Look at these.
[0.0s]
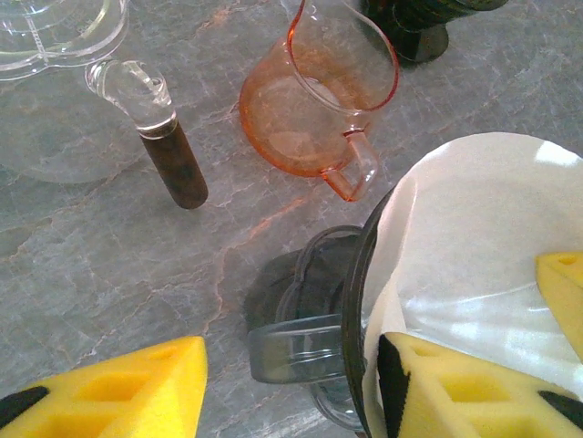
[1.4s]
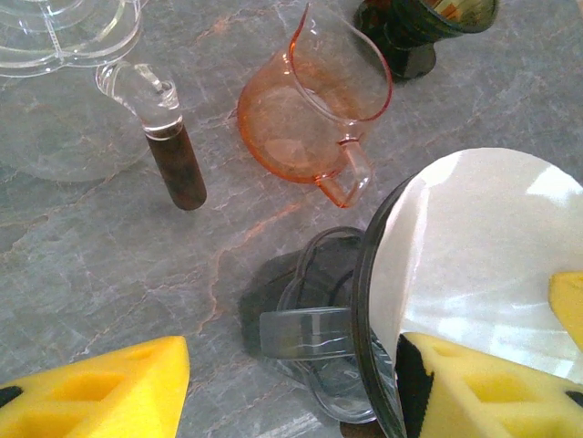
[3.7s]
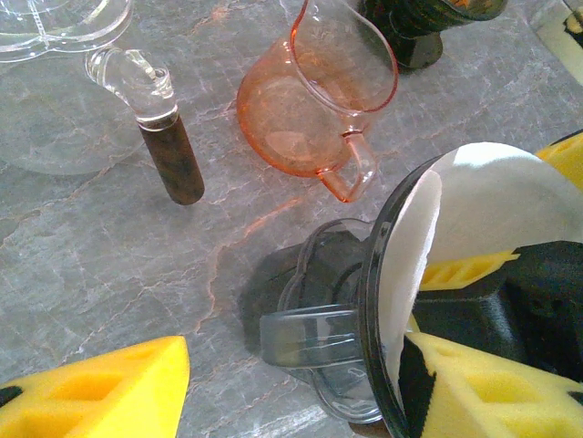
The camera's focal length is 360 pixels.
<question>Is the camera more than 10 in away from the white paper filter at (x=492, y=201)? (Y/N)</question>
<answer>N</answer>
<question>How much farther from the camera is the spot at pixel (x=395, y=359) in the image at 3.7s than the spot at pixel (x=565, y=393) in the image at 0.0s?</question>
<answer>1.1 in</answer>
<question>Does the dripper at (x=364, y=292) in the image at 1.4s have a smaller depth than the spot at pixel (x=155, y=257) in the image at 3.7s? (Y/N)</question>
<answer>Y</answer>
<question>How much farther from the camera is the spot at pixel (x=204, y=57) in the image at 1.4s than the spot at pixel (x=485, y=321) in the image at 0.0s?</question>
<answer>6.0 in</answer>
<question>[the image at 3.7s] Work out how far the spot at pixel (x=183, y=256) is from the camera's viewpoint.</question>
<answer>9.5 in</answer>
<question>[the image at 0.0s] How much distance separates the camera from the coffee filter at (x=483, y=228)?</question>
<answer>5.0 in</answer>
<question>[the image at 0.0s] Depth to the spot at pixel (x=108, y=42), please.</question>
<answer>5.8 in</answer>
